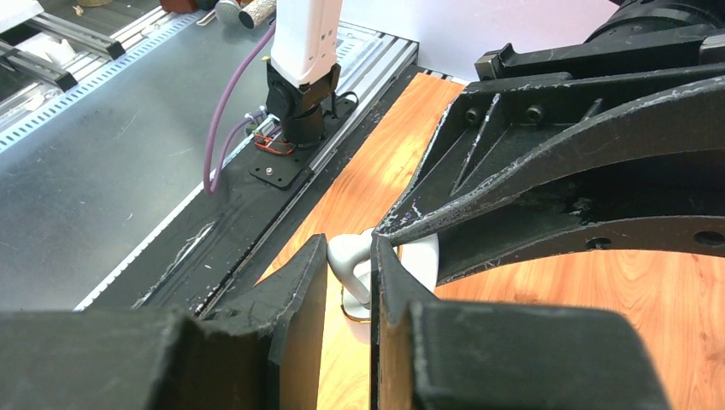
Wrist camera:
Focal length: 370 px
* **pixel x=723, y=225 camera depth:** 11.9 cm
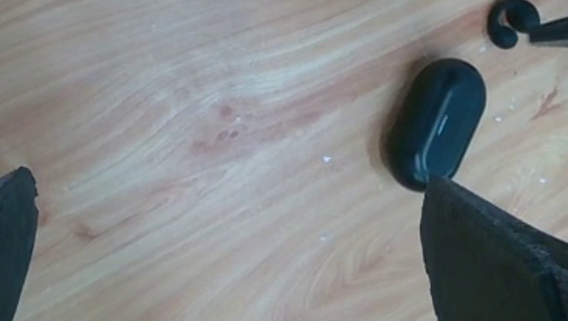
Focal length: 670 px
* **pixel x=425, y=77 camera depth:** 32.2 cm
